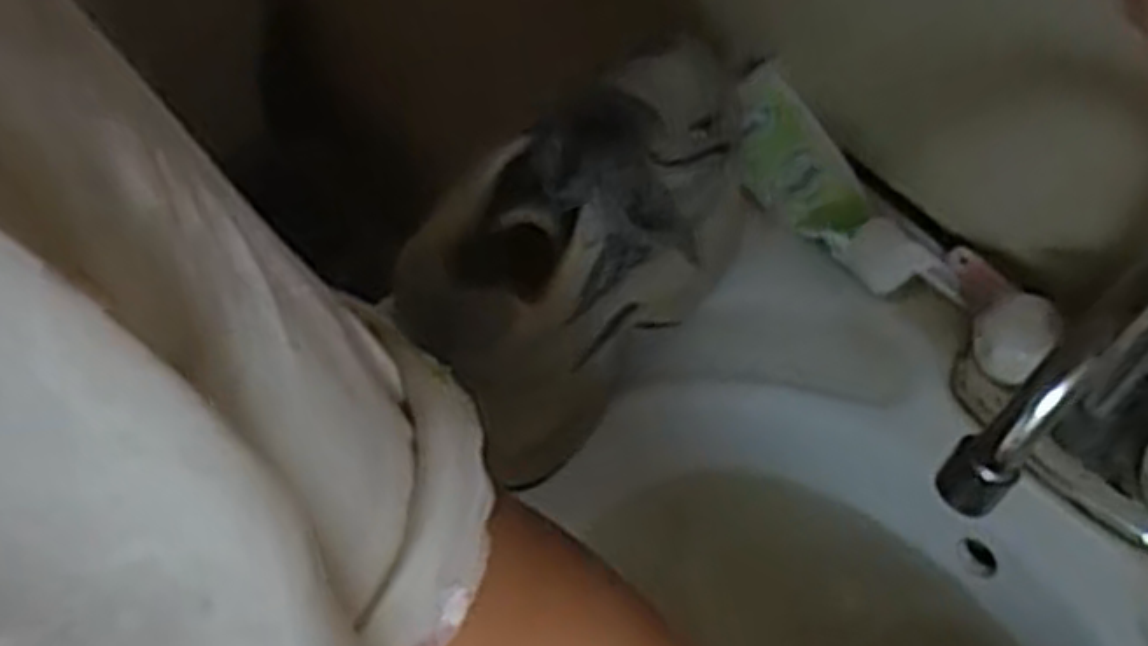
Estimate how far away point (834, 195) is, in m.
0.654
